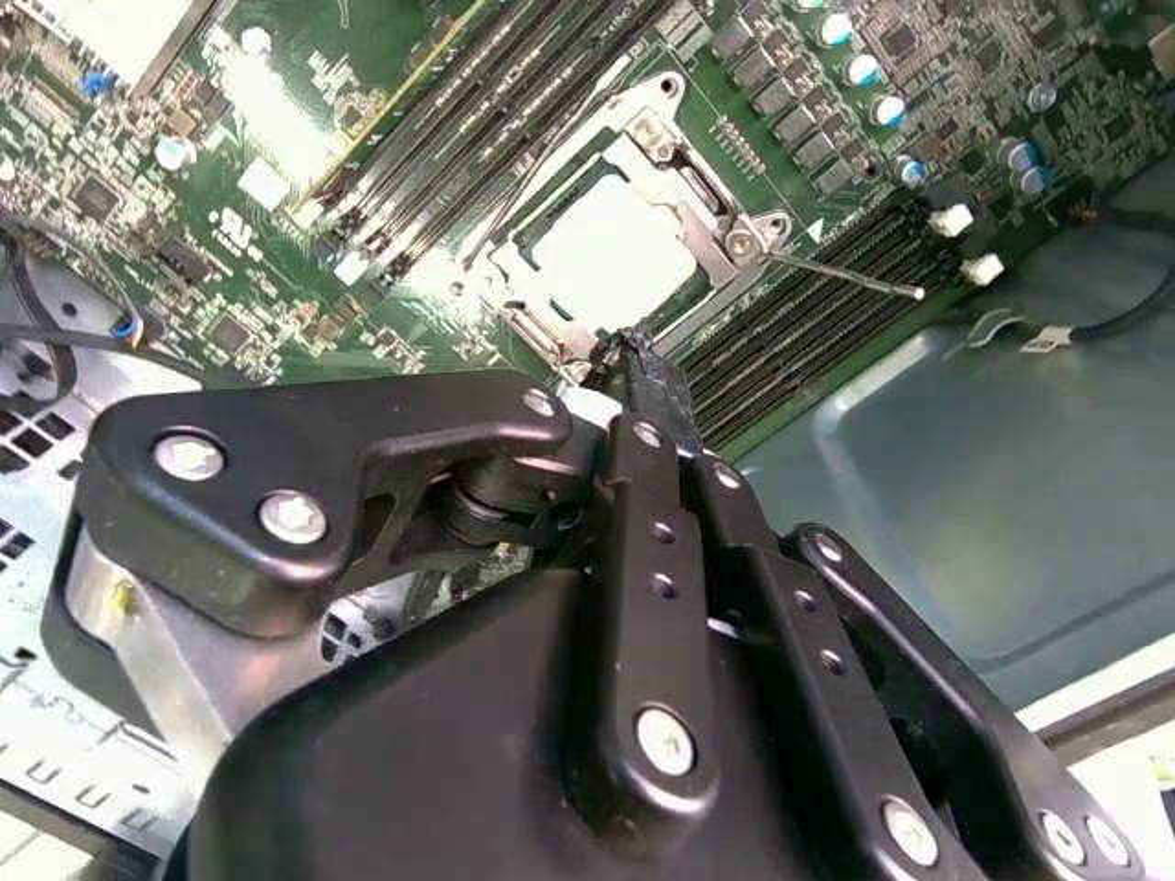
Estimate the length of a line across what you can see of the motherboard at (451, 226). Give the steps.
True size ≈ 34.2 cm
Edges: (41, 226), (1058, 226)
Size in pixels = 1058 − 41 = 1017 px
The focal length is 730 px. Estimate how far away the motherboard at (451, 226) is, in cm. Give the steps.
Depth = focal length × true size / size in pixels = 730 × 34.2 / 1017 = 24.5 cm
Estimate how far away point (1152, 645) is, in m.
0.12
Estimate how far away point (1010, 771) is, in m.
0.09
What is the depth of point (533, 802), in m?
0.06
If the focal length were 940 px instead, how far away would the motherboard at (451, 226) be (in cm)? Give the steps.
Depth = focal length × true size / size in pixels = 940 × 34.2 / 1017 = 31.6 cm
